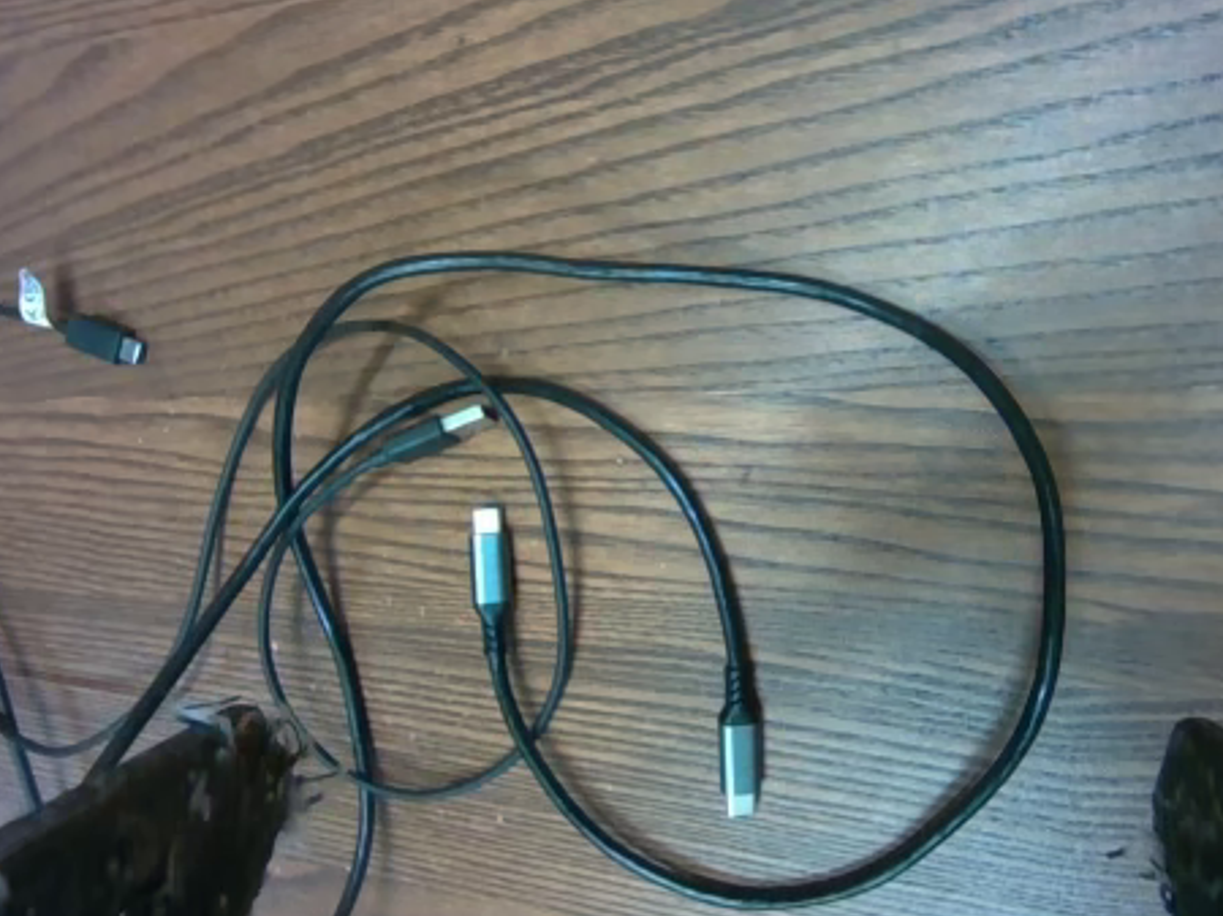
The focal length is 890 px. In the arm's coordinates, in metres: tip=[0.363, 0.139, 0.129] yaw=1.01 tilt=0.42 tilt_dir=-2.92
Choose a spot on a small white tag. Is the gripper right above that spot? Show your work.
Small white tag: at (31, 294)
Spot straight below the gripper: (897, 506)
Error right in the image ≈ -0.306 m
Error up in the image ≈ 0.055 m
Image right, in the arm's axes = (cos(yaw), sin(yaw)) = (cos(1.01), sin(1.01)) = (0.532, 0.847)
Image up, in the arm's axes = (-sin(yaw), cos(yaw)) = (-0.847, 0.532)
Move = error right × image right + error up × image up = -0.306 × (0.532, 0.847) + 0.055 × (-0.847, 0.532) = (-0.209, -0.230) m
New position = tip + move = (0.363, 0.139) + (-0.209, -0.230) = (0.154, -0.091) m
Length of the move = √((-0.209)² + (-0.230)²) = 0.311 m
Lined up (within 0.02 m)? 0.311 ≥ 0.02, so no
